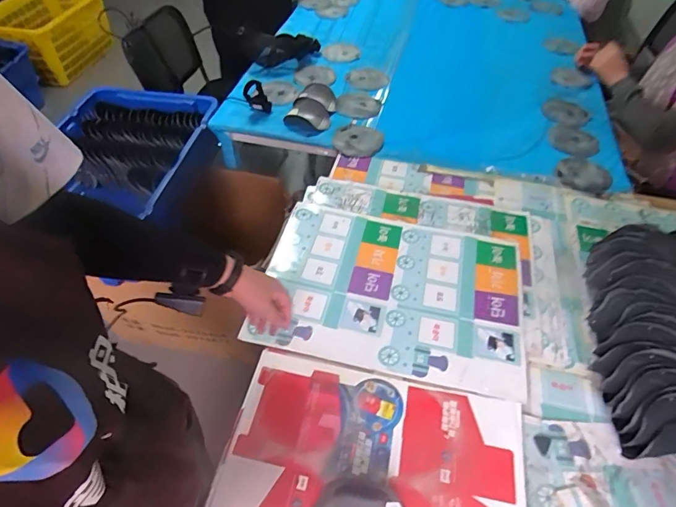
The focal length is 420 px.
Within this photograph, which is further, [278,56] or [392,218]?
[278,56]

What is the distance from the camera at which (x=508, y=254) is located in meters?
0.971

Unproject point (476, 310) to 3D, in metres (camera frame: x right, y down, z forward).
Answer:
(0.287, 0.117, 0.871)

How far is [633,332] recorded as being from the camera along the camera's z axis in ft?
2.465

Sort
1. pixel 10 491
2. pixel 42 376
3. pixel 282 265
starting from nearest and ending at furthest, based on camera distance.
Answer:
pixel 10 491 < pixel 42 376 < pixel 282 265

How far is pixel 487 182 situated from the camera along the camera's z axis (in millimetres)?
1157

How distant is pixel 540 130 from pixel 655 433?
3.394ft

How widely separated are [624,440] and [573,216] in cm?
58.9

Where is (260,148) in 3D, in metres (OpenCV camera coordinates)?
(-0.463, -0.626, 2.498)

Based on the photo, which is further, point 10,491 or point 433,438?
point 433,438

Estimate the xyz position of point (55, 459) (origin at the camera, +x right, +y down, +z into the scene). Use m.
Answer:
(-0.175, 0.127, 0.260)

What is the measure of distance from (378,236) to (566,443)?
0.550 metres

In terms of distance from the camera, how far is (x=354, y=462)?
26.69 inches

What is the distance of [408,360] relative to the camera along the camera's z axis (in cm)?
79.2

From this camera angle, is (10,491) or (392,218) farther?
(392,218)

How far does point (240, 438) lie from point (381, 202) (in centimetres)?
64.4

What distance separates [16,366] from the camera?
0.868ft

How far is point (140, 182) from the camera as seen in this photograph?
116.4 cm

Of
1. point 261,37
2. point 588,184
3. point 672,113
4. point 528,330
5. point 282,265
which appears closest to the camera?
point 528,330

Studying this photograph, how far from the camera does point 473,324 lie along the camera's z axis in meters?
0.845

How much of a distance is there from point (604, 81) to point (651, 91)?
14.8 centimetres

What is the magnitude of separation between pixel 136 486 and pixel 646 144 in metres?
1.694

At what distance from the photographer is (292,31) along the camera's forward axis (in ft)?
5.959
